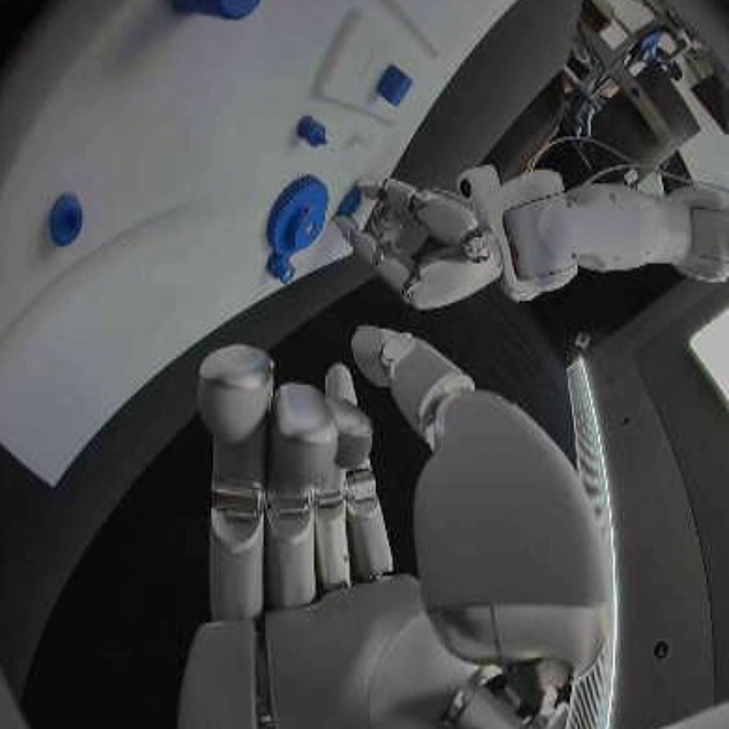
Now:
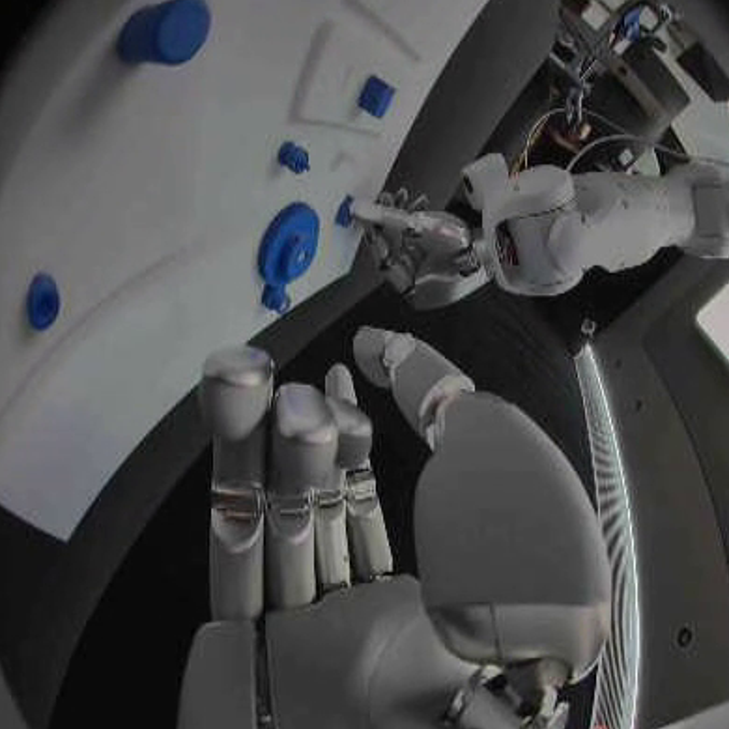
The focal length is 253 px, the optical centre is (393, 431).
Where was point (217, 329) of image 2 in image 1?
[222, 289]
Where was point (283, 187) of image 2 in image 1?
[298, 158]
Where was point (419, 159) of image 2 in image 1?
[429, 153]
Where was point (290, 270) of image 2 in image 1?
[297, 240]
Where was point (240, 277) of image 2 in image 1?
[248, 241]
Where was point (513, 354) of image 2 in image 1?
[507, 358]
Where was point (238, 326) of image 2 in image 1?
[241, 290]
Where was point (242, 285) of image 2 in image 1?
[249, 248]
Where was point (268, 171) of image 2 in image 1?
[285, 140]
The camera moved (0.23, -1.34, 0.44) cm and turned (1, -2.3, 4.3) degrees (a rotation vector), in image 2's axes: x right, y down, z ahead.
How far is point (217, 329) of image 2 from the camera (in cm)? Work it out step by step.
Match in image 1: (222, 289)
Lens distortion: too large to triangulate
Depth by eye ≈ 16.5 cm
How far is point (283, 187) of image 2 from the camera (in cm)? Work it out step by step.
Match in image 1: (298, 158)
Lens distortion: too large to triangulate
Depth by eye ≈ 13.4 cm
